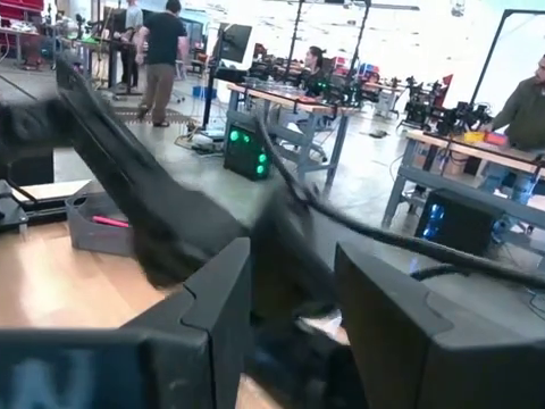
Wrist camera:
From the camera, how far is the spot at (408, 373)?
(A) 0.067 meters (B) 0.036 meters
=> (A) 0.067 meters
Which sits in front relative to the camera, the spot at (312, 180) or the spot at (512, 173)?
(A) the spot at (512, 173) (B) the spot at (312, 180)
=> (A) the spot at (512, 173)
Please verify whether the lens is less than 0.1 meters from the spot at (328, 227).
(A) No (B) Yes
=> (A) No
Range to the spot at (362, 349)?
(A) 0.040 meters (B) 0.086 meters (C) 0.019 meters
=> (B) 0.086 meters
